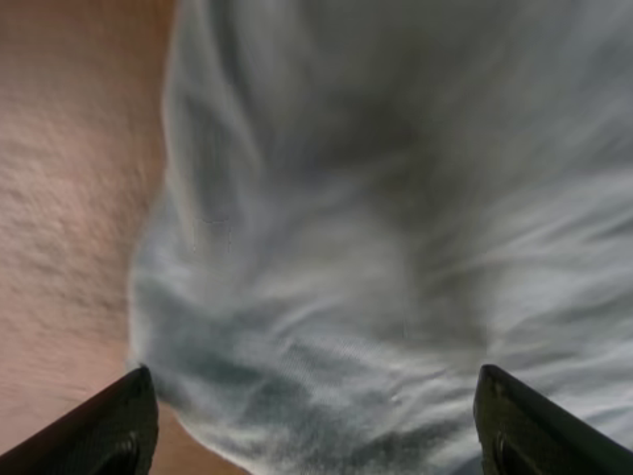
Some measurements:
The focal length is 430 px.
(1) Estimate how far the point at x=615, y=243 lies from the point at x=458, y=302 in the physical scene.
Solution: 3.0 cm
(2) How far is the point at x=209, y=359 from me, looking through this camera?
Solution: 10.1 cm
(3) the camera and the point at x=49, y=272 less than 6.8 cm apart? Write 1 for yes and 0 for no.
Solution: 0
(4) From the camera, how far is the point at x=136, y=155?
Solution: 7.5 cm
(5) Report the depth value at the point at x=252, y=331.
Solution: 9.5 cm
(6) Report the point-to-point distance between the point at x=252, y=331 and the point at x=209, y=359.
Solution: 1.5 cm
